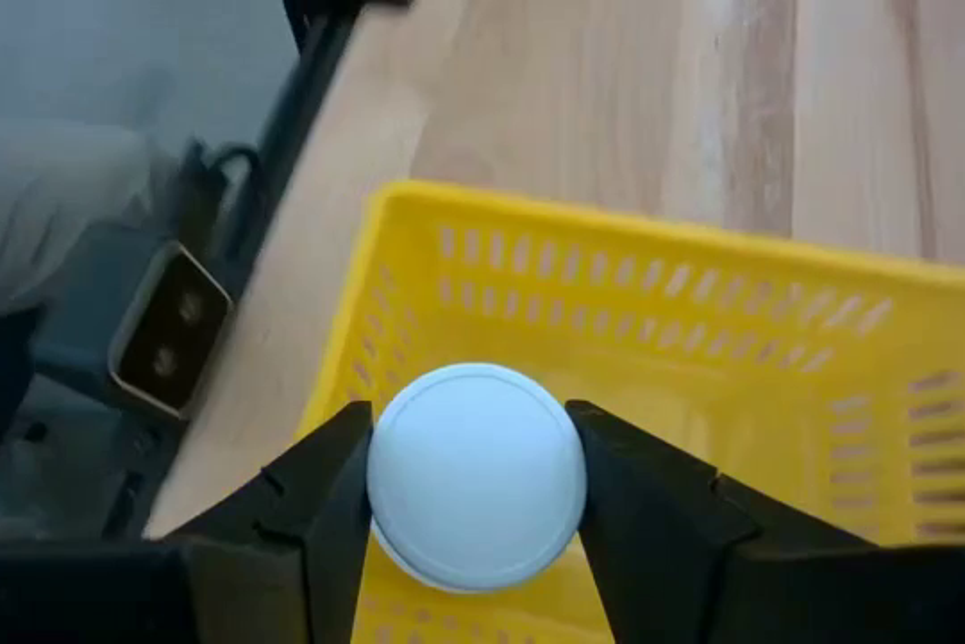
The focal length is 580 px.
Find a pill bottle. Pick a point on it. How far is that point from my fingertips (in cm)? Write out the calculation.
Where the fingertips would meet: at (465, 424), depth ≈ 10.9 cm
Pill bottle: at (474, 474), depth ≈ 10.3 cm
Forward = object depth − fingertip depth = 10.3 − 10.9 = -0.6 cm
Right of the fingertips ≈ 0.1 cm
Down from the fingertips ≈ 0.8 cm
Total distance = √(forward² + right² + down²) = √((-0.6)² + 0.1² + 0.8²) = 1.0 cm
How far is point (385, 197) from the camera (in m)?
0.160
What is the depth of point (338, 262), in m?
0.221
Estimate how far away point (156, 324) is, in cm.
16.3
